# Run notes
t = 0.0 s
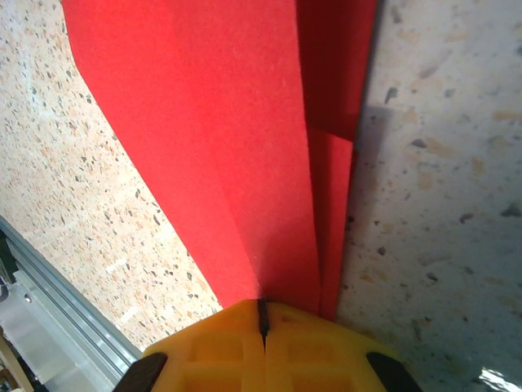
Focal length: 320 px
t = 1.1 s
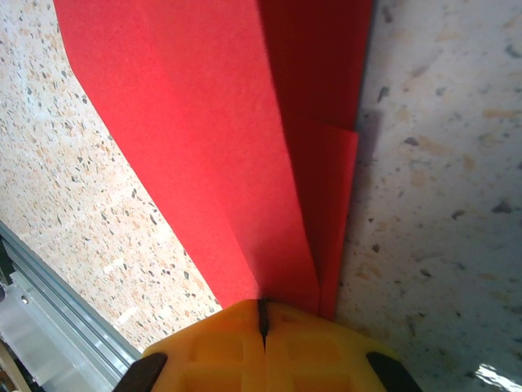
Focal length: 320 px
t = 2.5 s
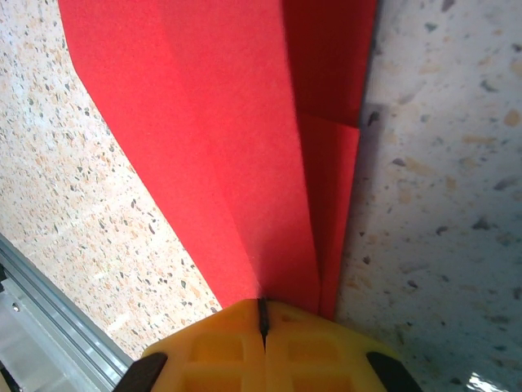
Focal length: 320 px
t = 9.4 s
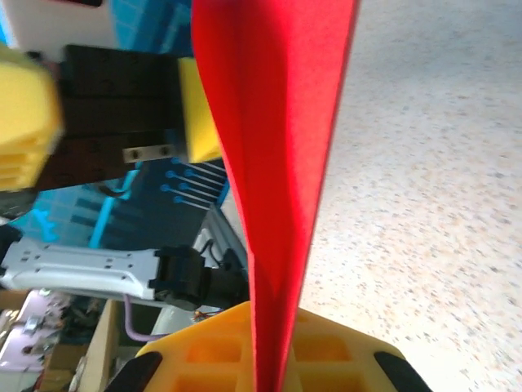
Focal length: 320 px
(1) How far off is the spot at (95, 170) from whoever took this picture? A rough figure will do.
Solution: roughly 17 centimeters
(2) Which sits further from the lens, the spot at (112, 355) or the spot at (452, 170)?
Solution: the spot at (112, 355)
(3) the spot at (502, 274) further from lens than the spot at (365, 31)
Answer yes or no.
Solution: no
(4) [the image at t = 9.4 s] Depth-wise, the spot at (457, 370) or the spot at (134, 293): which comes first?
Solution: the spot at (457, 370)
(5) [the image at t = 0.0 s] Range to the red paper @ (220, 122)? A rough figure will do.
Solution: roughly 7 centimeters
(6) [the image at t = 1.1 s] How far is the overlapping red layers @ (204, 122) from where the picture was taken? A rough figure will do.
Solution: roughly 7 centimeters
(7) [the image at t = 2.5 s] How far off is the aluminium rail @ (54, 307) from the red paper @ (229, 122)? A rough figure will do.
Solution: roughly 26 centimeters
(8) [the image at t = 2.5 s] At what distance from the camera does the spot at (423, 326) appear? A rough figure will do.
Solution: roughly 7 centimeters
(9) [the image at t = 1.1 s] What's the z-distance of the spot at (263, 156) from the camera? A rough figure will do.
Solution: roughly 7 centimeters
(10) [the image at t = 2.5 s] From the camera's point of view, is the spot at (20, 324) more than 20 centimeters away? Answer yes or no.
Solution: yes
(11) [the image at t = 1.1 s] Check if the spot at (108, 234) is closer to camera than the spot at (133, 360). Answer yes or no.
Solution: yes
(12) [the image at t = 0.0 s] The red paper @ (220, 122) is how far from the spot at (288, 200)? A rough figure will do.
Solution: roughly 2 centimeters
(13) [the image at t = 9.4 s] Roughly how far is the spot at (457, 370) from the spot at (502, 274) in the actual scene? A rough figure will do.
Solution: roughly 8 centimeters
